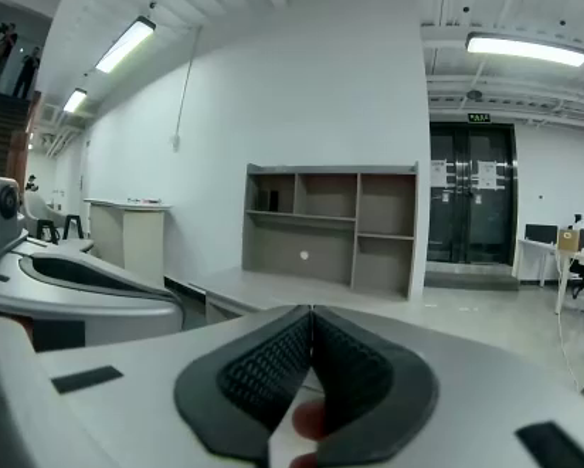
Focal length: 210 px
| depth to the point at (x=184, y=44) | 159.9 centimetres. |
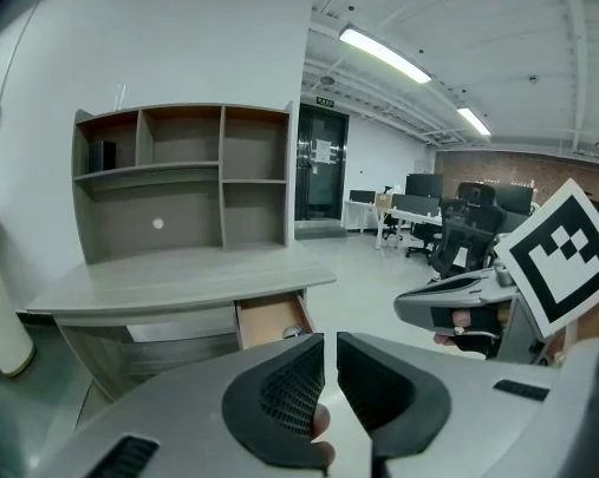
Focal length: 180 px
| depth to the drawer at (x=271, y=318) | 50.9 centimetres. |
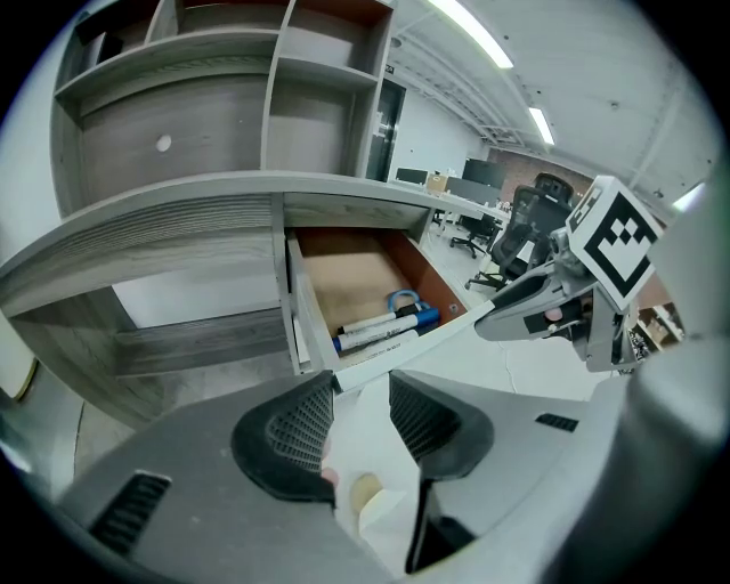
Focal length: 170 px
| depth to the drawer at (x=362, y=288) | 24.1 centimetres. |
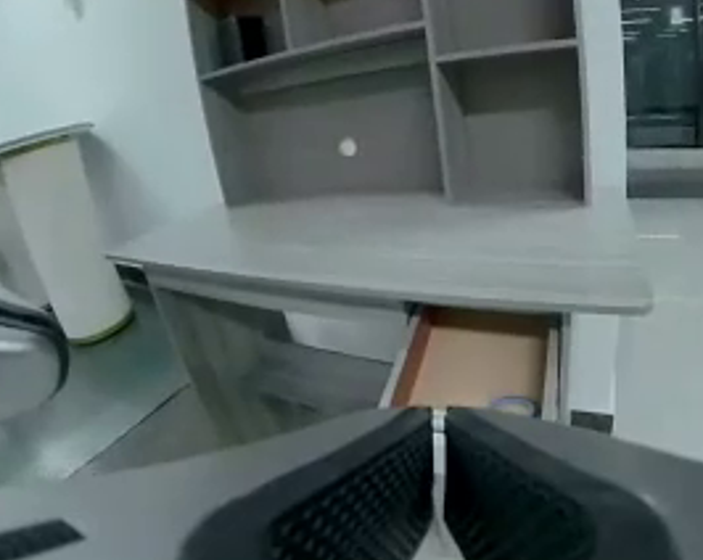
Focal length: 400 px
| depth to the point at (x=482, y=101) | 69.7 centimetres. |
